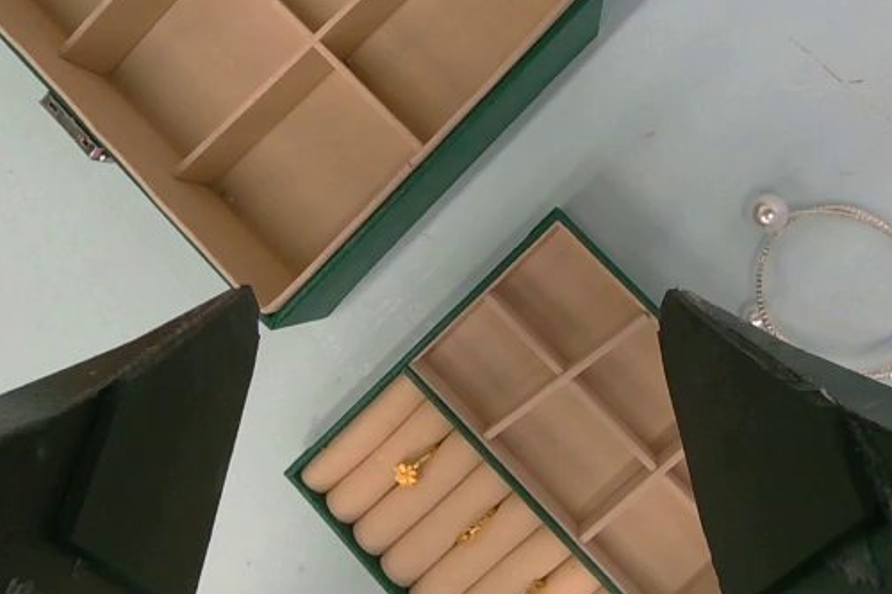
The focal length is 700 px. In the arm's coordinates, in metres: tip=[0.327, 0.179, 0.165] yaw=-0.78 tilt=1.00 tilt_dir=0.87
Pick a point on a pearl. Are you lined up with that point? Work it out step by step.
Pearl: at (769, 211)
Spot straight below the gripper: (506, 302)
Error right in the image ≈ 0.107 m
Error up in the image ≈ 0.035 m
Image right, in the arm's axes = (cos(yaw), sin(yaw)) = (cos(-0.78), sin(-0.78)) = (0.711, -0.703)
Image up, in the arm's axes = (-sin(yaw), cos(yaw)) = (0.703, 0.711)
Move = error right × image right + error up × image up = 0.107 × (0.711, -0.703) + 0.035 × (0.703, 0.711) = (0.101, -0.050) m
Target = tip + move = (0.327, 0.179) + (0.101, -0.050) = (0.428, 0.129) m
Length of the move = √(0.101² + (-0.050)²) = 0.113 m
Lined up (within 0.02 m)? 0.113 ≥ 0.02, so no
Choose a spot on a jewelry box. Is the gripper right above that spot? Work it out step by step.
Jewelry box: at (503, 482)
Spot straight below the gripper: (506, 302)
Error right in the image ≈ -0.002 m
Error up in the image ≈ -0.071 m
Image right, in the arm's axes = (cos(yaw), sin(yaw)) = (cos(-0.78), sin(-0.78)) = (0.711, -0.703)
Image up, in the arm's axes = (-sin(yaw), cos(yaw)) = (0.703, 0.711)
Move = error right × image right + error up × image up = -0.002 × (0.711, -0.703) + (-0.071) × (0.703, 0.711) = (-0.051, -0.049) m
Target = tip + move = (0.327, 0.179) + (-0.051, -0.049) = (0.276, 0.130) m
Length of the move = √((-0.051)² + (-0.049)²) = 0.071 m
Lined up (within 0.02 m)? 0.071 ≥ 0.02, so no
